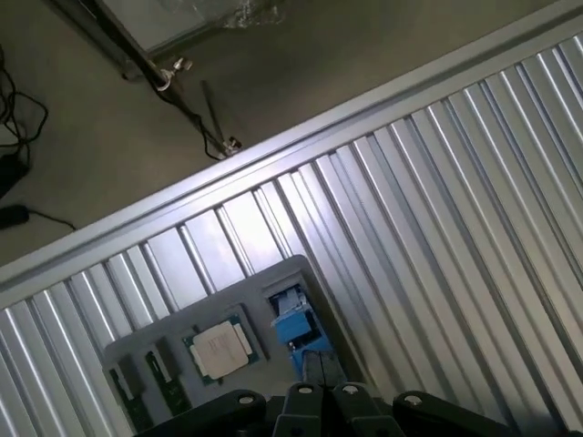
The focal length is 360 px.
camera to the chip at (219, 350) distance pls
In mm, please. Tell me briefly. It's roughly 309 mm from the lens.
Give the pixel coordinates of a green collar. I don't see the green collar anywhere in the frame.
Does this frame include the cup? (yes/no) No.
